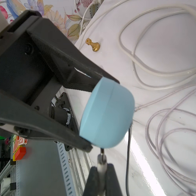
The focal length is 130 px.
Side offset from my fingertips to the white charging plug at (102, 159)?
Right: 0.3 cm.

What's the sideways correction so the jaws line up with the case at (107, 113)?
Right: 0.5 cm.

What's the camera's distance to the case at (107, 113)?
About 7.2 cm.

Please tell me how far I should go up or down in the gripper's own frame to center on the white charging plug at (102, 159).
Up: 1.8 cm.

